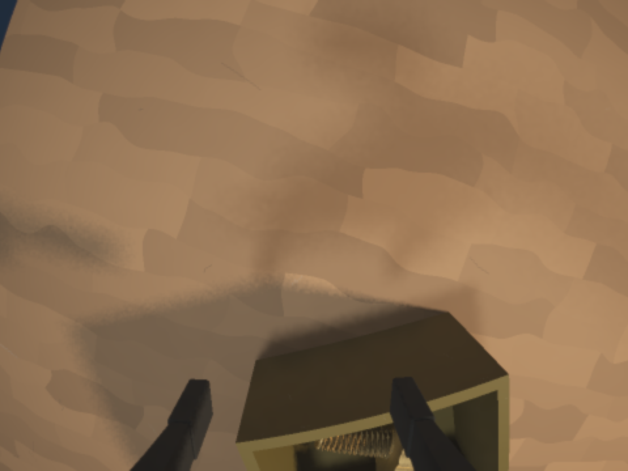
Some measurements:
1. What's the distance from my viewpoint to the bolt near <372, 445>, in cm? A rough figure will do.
The bolt near <372, 445> sits 21 cm from the camera.
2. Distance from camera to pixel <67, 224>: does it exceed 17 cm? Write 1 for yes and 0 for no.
1
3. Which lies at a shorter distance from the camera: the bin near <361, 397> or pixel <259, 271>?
Weighing the bin near <361, 397> against pixel <259, 271> for camera distance, the nearer is the bin near <361, 397>.
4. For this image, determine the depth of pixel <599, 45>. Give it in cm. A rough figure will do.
Pixel <599, 45> is at a depth of 20 cm.
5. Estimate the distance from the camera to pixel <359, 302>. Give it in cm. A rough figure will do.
The depth of pixel <359, 302> is 23 cm.
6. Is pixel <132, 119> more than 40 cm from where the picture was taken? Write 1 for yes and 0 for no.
0
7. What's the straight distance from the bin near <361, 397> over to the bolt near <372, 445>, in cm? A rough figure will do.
The direct distance between the bin near <361, 397> and the bolt near <372, 445> works out to 6 cm.
